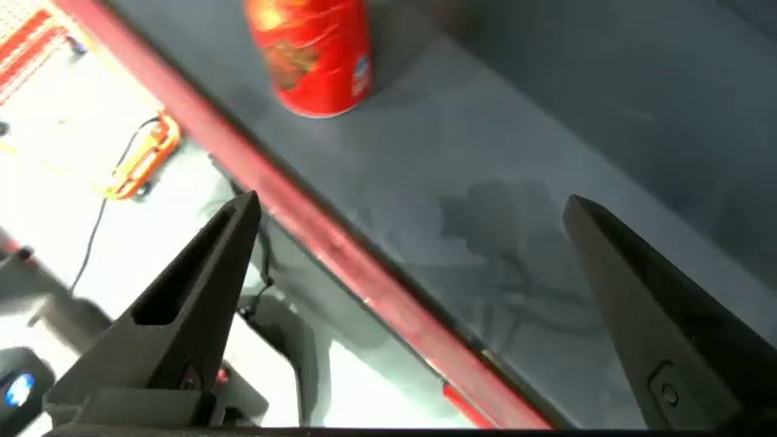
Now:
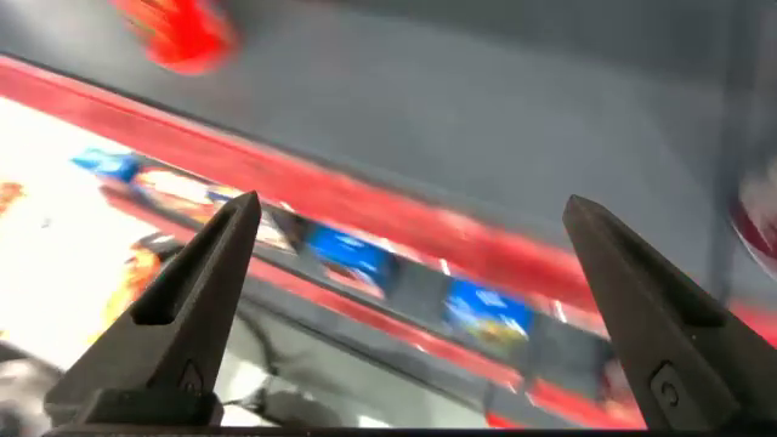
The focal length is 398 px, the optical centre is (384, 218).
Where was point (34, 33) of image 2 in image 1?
out of view
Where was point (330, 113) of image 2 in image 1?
[432, 217]
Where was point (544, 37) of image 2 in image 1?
[691, 204]
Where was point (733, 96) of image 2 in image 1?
out of view
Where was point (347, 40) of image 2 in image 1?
[476, 120]
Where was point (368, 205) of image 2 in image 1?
[439, 343]
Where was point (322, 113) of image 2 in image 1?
[423, 213]
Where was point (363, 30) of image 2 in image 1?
[497, 112]
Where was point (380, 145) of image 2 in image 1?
[473, 280]
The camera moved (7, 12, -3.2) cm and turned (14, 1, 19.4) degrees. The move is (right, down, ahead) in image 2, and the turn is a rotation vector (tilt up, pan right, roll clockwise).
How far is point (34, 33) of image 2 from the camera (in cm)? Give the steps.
Match in image 1: out of view, so can't triangulate
Depth: about 34.6 cm
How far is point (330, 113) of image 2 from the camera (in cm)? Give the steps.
Match in image 1: (432, 217)
Lens distortion: small
Without the rotation = (432, 217) rotated by (-14, -1, -19.4) degrees = (440, 299)
Parallax in y = 299 - 113 = 186 px
Pixels from centre = 299 - 218 = 81 px
Depth = (focal length * move down - pixels from centre * move ahead) / parallax = (398 * 12 - 81 * (-3.2)) / 186 = (4776 - (-259.2)) / 186 = 5035.2 / 186 = 27.1 cm
